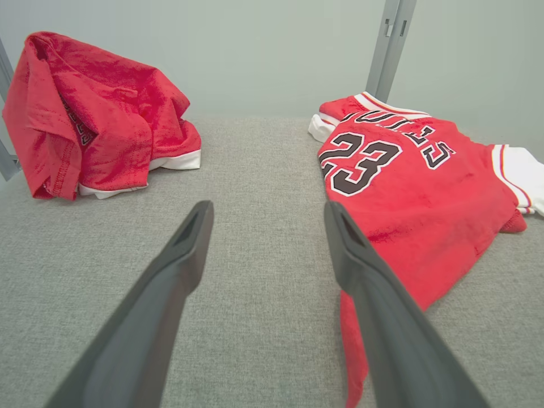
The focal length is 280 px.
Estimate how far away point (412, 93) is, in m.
0.746
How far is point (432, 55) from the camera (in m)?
0.679
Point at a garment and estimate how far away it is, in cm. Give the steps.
Position in the image: (95, 106)
Opposite edges: (9, 134), (172, 84)
Size in pixels = √((172 - 9)² + (134 - 84)²) = 170 px
Physical size ≈ 16.3 cm
Distance from the camera = focal length × physical size / size in pixels = 280 × 16.3 / 170 = 26.8 cm
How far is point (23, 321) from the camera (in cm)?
17.9
